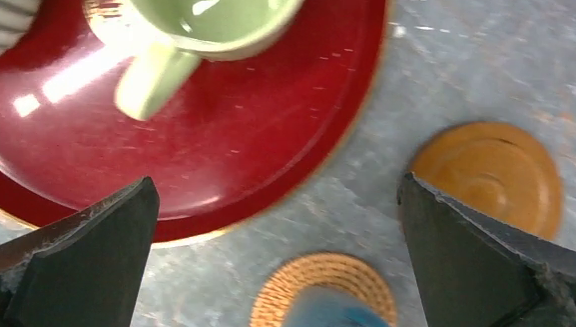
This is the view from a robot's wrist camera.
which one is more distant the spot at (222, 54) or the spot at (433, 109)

the spot at (433, 109)

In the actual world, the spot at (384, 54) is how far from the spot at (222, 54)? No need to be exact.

13cm

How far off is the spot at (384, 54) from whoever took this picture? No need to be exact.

28cm

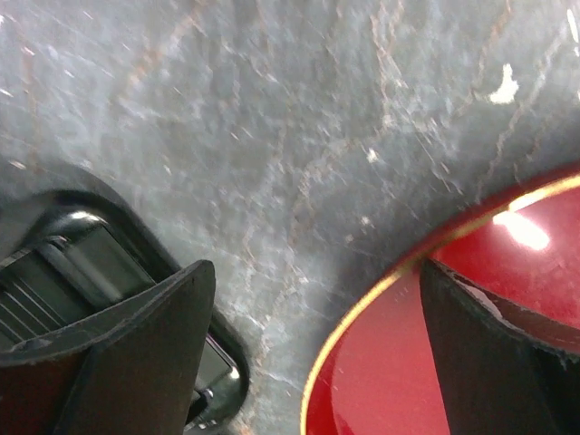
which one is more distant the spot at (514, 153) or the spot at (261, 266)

the spot at (261, 266)

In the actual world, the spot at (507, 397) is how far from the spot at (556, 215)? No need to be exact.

8cm

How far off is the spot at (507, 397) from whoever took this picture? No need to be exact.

8cm

